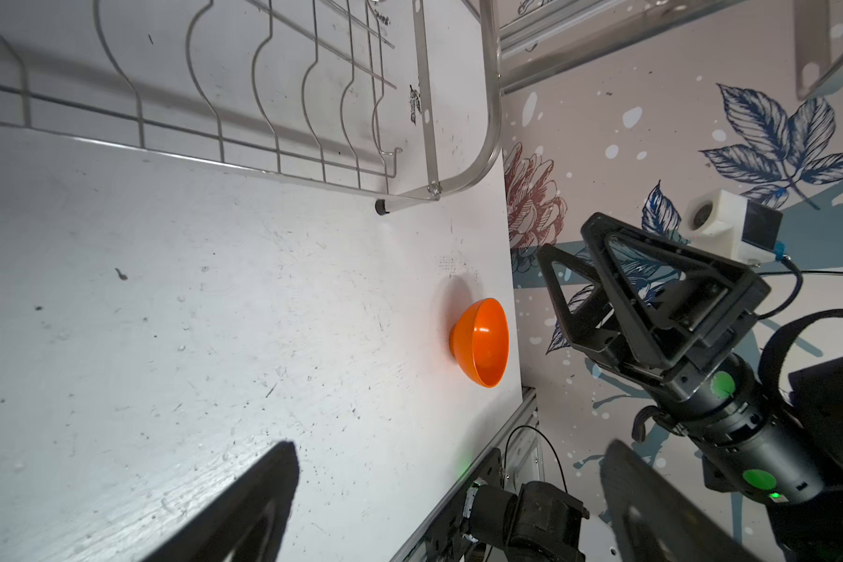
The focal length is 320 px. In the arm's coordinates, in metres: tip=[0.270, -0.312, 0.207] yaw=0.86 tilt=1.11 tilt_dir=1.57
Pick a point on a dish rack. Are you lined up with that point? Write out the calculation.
Dish rack: pixel (282, 90)
Going straight down, the gripper lands at: (182, 391)
Gap right in the picture ≈ 0.040 m
Gap up in the picture ≈ 0.219 m
Picture right, in the arm's axes = (cos(yaw), sin(yaw)) = (cos(0.86), sin(0.86)) = (0.652, 0.758)
Picture up, in the arm's axes = (-sin(yaw), cos(yaw)) = (-0.758, 0.652)
Move = gap right · picture right + gap up · picture up = 0.040 · (0.652, 0.758) + 0.219 · (-0.758, 0.652) = (-0.140, 0.173) m
Goal = tip + move = (0.270, -0.312) + (-0.140, 0.173) = (0.130, -0.139) m
Length of the move = √((-0.140)² + 0.173²) = 0.223 m
Lined up (within 0.02 m)? 0.223 ≥ 0.02, so no
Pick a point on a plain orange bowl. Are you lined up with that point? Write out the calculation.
Plain orange bowl: pixel (485, 330)
Going straight down, the gripper lands at: (182, 391)
Gap right in the picture ≈ 0.344 m
Gap up in the picture ≈ 0.035 m
Picture right, in the arm's axes = (cos(yaw), sin(yaw)) = (cos(0.86), sin(0.86)) = (0.652, 0.758)
Picture up, in the arm's axes = (-sin(yaw), cos(yaw)) = (-0.758, 0.652)
Move = gap right · picture right + gap up · picture up = 0.344 · (0.652, 0.758) + 0.035 · (-0.758, 0.652) = (0.198, 0.284) m
Goal = tip + move = (0.270, -0.312) + (0.198, 0.284) = (0.468, -0.028) m
Length of the move = √(0.198² + 0.284²) = 0.346 m
Lined up (within 0.02 m)? 0.346 ≥ 0.02, so no
